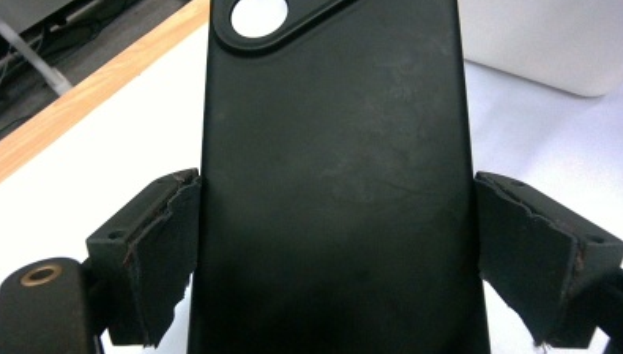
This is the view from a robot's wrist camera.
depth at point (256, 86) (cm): 10
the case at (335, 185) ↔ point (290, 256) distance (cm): 2
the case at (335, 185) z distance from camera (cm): 9
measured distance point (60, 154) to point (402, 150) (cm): 34
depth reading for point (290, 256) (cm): 9
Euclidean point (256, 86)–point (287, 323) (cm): 6
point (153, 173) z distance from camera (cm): 28
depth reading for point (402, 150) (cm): 9
